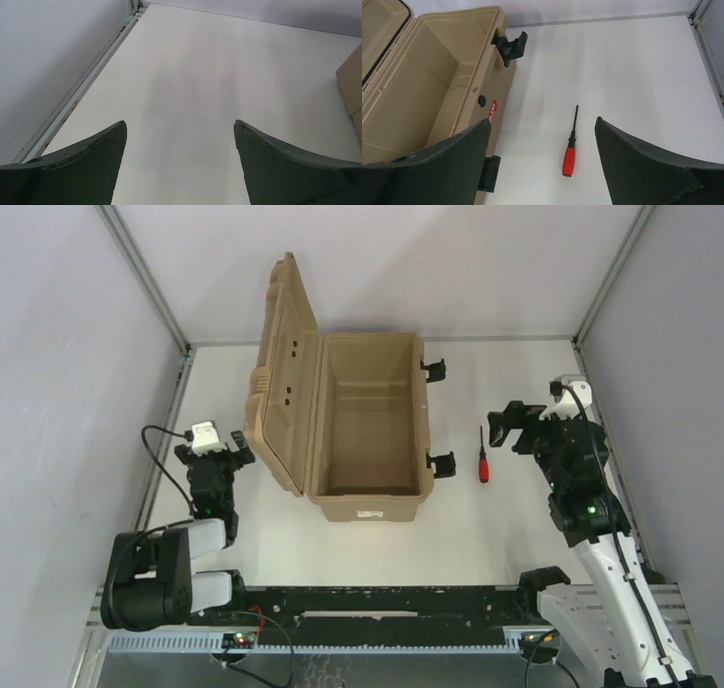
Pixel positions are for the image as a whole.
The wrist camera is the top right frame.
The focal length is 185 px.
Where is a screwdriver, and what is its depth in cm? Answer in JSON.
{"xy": [569, 147], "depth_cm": 38.8}
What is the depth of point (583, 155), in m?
0.392
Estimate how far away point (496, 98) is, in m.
0.426
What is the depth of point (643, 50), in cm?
49.3
